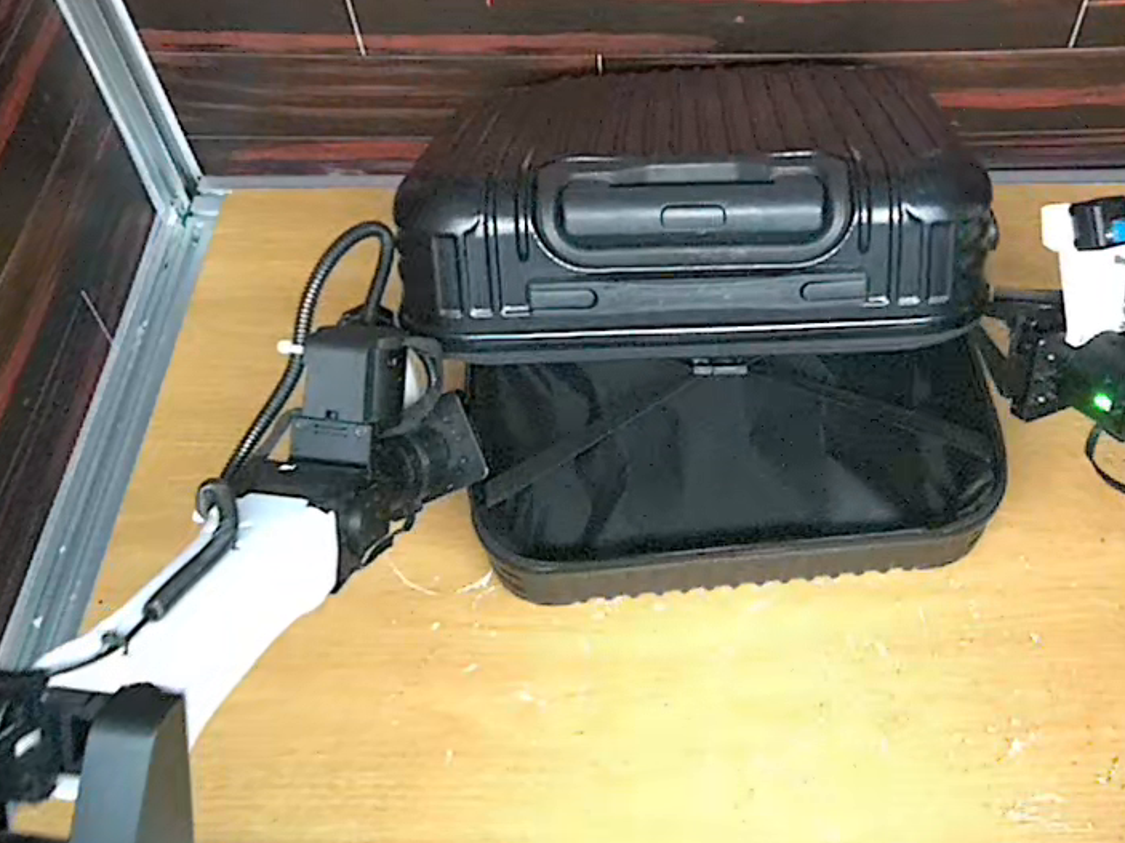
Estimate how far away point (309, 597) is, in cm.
61.3
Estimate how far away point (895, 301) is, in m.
0.75
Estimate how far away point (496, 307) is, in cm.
75.0
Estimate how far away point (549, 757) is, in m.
0.87
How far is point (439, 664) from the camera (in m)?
0.91
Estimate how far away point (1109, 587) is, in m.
0.94
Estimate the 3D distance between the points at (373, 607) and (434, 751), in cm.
13.3
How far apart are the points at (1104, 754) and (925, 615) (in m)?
0.16
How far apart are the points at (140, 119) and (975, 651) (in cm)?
92.5
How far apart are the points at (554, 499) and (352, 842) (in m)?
0.29
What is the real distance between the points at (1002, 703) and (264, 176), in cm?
89.5
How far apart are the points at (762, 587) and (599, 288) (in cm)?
31.3
